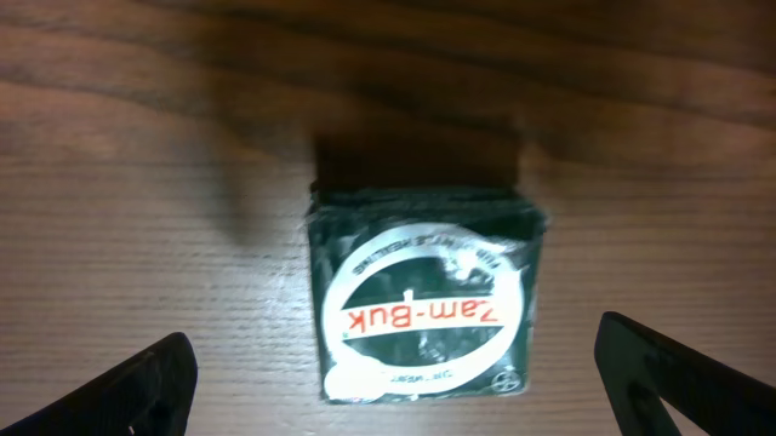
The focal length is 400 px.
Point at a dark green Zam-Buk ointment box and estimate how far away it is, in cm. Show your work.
Location: (424, 253)
Endpoints: (313, 298), (533, 290)
Apparent size = sqrt((533 - 313)^2 + (298 - 290)^2) = 220 px
Physical size ≈ 6.0 cm
Distance = focal length * physical size / apparent size = 400 * 6.0 / 220 = 10.9 cm
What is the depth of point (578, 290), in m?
0.138
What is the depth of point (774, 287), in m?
0.142
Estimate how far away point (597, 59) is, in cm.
11.4
